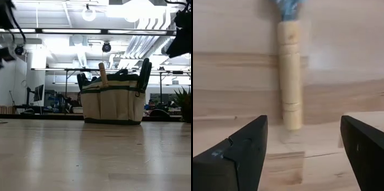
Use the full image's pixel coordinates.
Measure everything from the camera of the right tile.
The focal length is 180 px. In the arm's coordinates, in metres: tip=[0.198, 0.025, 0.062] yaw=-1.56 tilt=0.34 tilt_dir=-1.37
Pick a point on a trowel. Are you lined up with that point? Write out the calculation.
Trowel: at (290, 75)
Where the gripper would land: (274, 94)
Error right in the image: about 0.011 m
Error up in the image: about 0.021 m
Image right, in the arm's axes = (cos(yaw), sin(yaw)) = (cos(-1.56), sin(-1.56)) = (0.011, -1.000)
Image up, in the arm's axes = (-sin(yaw), cos(yaw)) = (1.000, 0.011)
Move = error right * image right + error up * image up = 0.011 * (0.011, -1.000) + 0.021 * (1.000, 0.011) = (0.021, -0.011) m
New position = tip + move = (0.198, 0.025) + (0.021, -0.011) = (0.219, 0.014) m
Length of the move = sqrt(0.021^2 + (-0.011)^2) = 0.024 m
Lined up (within 0.02 m)? 0.024 >= 0.02, so no
